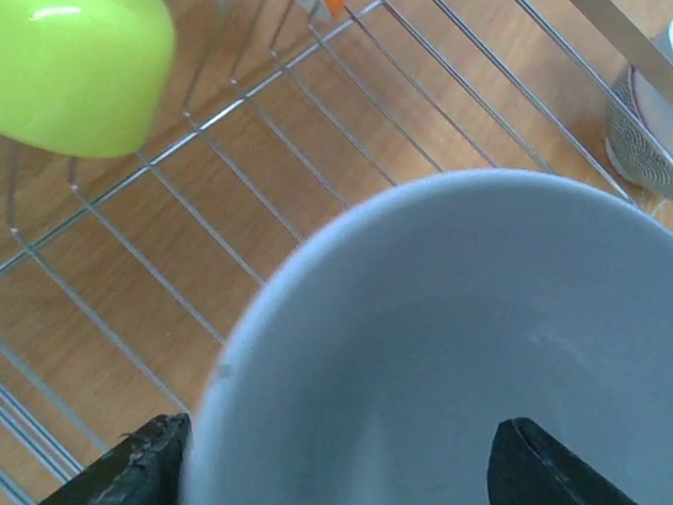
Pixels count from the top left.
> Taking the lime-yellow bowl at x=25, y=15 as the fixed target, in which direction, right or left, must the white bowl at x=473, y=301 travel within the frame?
left
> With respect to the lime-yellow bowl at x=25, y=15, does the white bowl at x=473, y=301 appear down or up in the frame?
down
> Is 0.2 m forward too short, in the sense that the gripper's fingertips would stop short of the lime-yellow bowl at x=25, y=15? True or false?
False.
